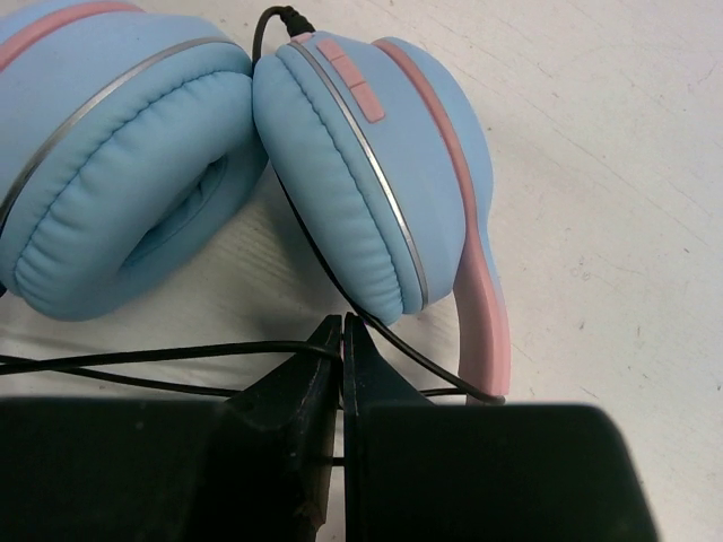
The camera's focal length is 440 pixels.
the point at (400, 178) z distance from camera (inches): 4.0
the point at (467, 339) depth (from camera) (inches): 5.8
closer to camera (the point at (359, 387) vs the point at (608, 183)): point at (359, 387)
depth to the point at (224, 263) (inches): 6.6
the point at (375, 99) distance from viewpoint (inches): 4.0
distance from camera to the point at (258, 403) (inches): 3.0
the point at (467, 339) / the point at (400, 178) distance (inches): 2.6
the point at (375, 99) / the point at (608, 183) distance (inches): 6.0
